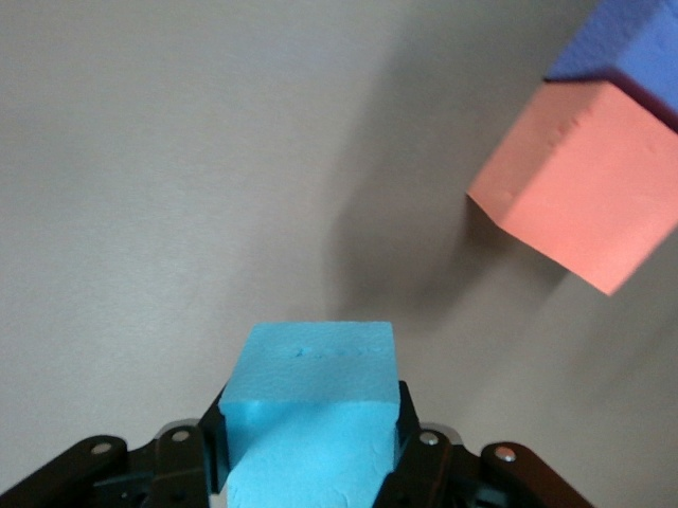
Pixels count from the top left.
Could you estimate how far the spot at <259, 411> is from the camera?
About 5.3 in from the camera.
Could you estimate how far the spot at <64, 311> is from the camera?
About 9.7 in from the camera.
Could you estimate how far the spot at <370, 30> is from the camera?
About 7.2 in from the camera.
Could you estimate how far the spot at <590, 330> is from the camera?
About 9.5 in from the camera.
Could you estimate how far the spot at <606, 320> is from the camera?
About 9.4 in from the camera.
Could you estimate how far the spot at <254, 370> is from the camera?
About 5.9 in from the camera.
